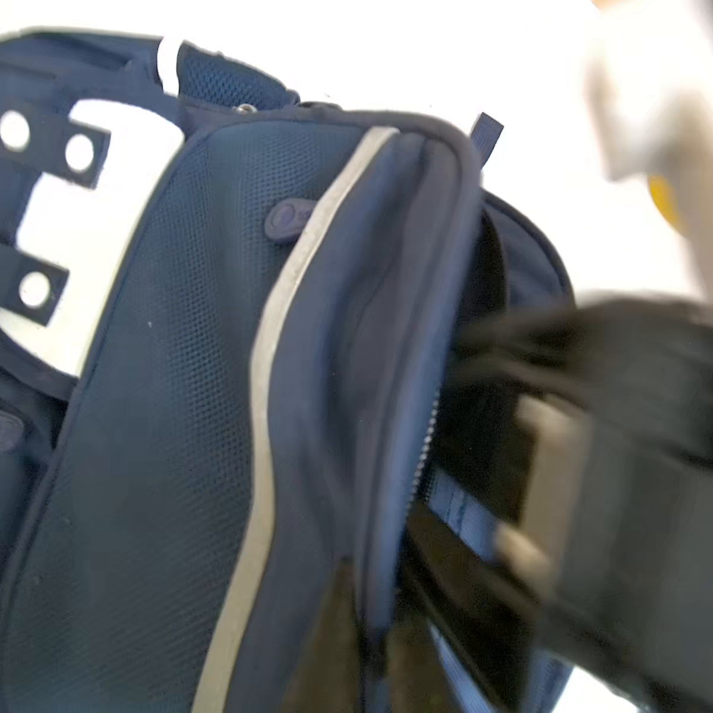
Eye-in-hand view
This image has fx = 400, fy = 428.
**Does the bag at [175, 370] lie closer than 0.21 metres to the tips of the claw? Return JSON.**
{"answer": true}

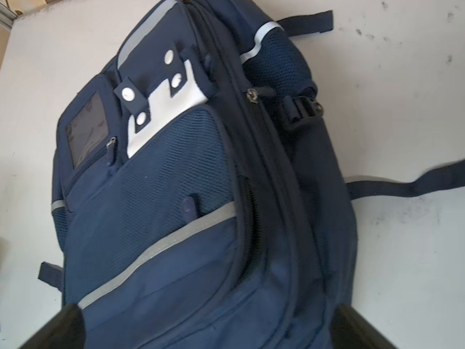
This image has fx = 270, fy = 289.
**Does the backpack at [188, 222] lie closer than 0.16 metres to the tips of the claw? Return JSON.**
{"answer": true}

